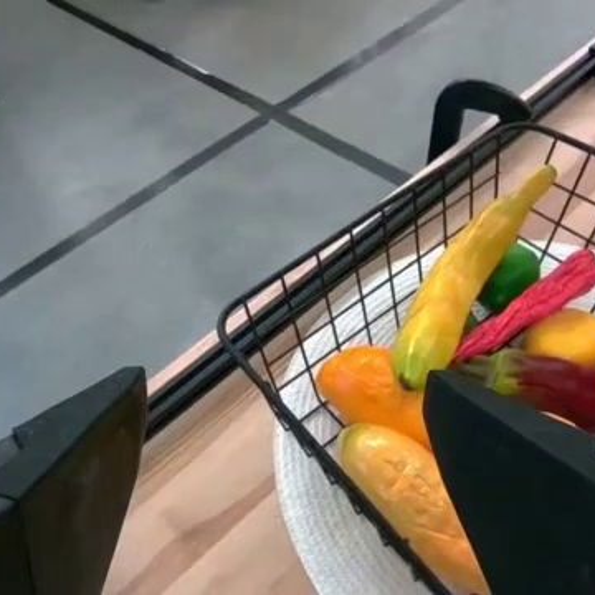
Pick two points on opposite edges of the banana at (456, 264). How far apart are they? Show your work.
Physical size ≈ 3.6 cm
Endpoints: (440, 255), (486, 281)
Size in the image = √((486 - 440)² + (281 - 255)²) = 53 px
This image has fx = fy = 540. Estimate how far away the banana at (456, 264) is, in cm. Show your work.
Depth = focal length · physical size / size in the image = 540 · 3.6 / 53 = 36.7 cm
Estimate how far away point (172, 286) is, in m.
1.715
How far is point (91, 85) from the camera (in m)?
2.630
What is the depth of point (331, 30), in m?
2.600
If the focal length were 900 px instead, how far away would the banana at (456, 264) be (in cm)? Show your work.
Depth = focal length · physical size / size in the image = 900 · 3.6 / 53 = 61.1 cm
